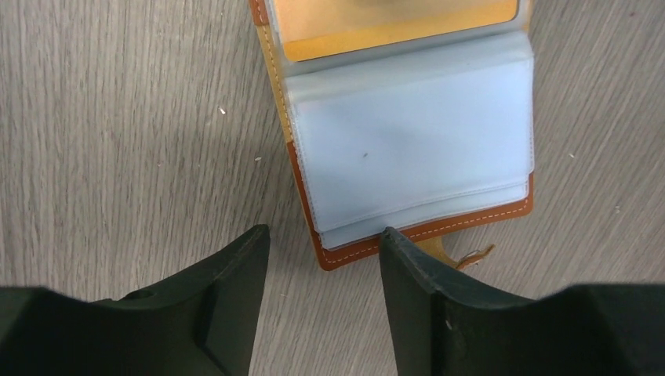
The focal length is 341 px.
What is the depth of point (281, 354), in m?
0.185
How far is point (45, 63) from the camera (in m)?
0.118
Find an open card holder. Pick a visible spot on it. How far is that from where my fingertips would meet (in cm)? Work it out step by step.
Where the fingertips would meet: at (321, 233), depth: about 14.9 cm
Open card holder: at (407, 141), depth: about 13.2 cm
Ahead = object depth - fingertip depth = 13.2 - 14.9 = -1.7 cm
Right of the fingertips: about 3.4 cm
Down from the fingertips: about -3.8 cm
Straight-line distance = sqrt(ahead^2 + right^2 + down^2) = sqrt((-1.7)^2 + 3.4^2 + (-3.8)^2) = 5.4 cm
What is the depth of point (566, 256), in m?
0.186
